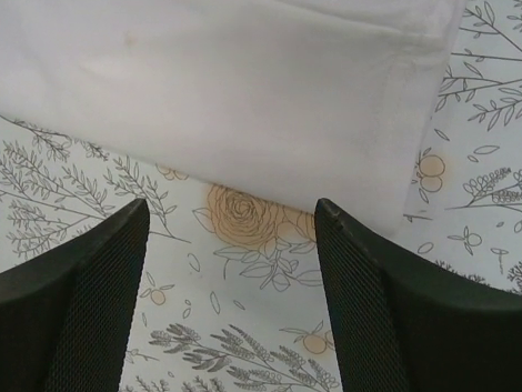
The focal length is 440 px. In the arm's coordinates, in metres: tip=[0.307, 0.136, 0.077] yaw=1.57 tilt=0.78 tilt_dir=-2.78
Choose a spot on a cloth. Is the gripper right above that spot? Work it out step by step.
Cloth: pixel (287, 11)
Going straight down, the gripper lands at: (276, 172)
Offset right in the picture ≈ 0.004 m
Offset up in the picture ≈ 0.074 m
Picture right, in the arm's axes = (cos(yaw), sin(yaw)) = (cos(1.57), sin(1.57)) = (0.001, 1.000)
Picture up, in the arm's axes = (-sin(yaw), cos(yaw)) = (-1.000, 0.001)
Move = offset right × picture right + offset up × picture up = 0.004 × (0.001, 1.000) + 0.074 × (-1.000, 0.001) = (-0.074, 0.004) m
Target = tip + move = (0.307, 0.136) + (-0.074, 0.004) = (0.233, 0.140) m
Distance to move = √((-0.074)² + 0.004²) = 0.074 m
Lined up (within 0.02 m)? 0.074 ≥ 0.02, so no
